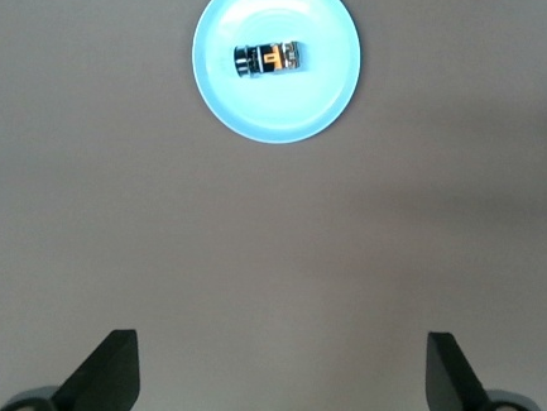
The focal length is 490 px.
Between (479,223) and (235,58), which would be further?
(479,223)

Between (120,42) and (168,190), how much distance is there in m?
0.18

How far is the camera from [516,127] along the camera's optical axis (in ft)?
1.73

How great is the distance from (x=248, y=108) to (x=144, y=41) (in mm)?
141

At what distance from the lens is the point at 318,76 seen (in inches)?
21.31

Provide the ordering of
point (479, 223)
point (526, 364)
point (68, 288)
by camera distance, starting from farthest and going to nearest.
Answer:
point (68, 288)
point (526, 364)
point (479, 223)

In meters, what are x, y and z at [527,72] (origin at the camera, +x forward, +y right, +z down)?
(0.507, 0.279, -0.145)

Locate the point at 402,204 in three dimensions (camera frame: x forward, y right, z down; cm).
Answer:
(57.6, 15.4, -0.2)

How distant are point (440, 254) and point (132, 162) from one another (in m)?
0.39

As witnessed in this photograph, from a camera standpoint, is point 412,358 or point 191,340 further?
point 191,340

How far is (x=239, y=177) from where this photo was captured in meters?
0.60

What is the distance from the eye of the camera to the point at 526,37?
1.627ft

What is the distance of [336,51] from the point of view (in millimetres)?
528

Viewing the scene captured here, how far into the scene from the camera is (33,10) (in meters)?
0.57

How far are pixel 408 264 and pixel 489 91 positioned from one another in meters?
0.23

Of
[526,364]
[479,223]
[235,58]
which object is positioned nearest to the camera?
[235,58]

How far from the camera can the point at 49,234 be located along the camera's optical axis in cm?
66.3

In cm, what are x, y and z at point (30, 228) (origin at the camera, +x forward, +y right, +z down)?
(66.4, -31.4, 2.8)

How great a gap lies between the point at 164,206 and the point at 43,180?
15.9 centimetres

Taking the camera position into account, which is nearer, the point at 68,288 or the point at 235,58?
the point at 235,58

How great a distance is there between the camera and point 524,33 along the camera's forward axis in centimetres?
49.5

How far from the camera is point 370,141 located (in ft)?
1.83

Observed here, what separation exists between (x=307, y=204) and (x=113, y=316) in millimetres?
312
